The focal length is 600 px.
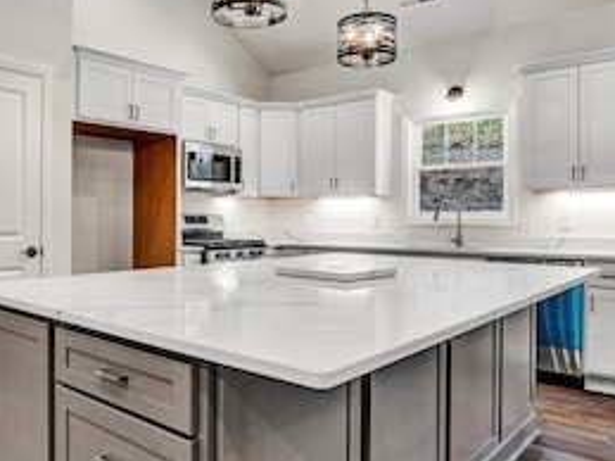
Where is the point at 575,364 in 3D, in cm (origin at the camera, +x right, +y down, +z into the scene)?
(170, 87, 427)

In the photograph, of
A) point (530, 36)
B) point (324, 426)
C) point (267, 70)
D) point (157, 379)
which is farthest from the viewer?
point (267, 70)

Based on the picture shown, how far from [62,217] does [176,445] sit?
8.99ft

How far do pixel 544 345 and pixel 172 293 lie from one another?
324 cm

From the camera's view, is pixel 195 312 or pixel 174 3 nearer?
pixel 195 312

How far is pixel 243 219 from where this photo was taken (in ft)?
20.2

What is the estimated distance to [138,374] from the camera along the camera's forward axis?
53.5 inches

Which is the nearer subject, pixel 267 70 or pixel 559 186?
pixel 559 186

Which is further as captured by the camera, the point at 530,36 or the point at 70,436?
the point at 530,36

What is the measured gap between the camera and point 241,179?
222 inches

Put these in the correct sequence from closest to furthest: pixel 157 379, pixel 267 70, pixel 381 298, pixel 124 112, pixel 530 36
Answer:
pixel 157 379 < pixel 381 298 < pixel 124 112 < pixel 530 36 < pixel 267 70

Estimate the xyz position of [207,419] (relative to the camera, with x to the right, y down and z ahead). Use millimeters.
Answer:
(-220, 392, 1246)

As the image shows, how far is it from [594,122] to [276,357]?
13.2 feet

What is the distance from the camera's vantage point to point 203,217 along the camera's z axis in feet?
17.8

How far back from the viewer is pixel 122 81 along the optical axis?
412cm

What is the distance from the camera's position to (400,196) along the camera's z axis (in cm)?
564

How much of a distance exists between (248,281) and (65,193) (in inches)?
77.2

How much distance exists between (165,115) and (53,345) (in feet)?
10.7

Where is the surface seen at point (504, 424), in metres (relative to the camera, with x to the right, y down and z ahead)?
(0.83, 0.84, 2.82)

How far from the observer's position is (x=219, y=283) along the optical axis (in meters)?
2.18

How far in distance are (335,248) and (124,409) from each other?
4319mm

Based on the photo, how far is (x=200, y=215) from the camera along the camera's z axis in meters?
5.49

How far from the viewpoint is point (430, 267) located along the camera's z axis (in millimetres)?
3065
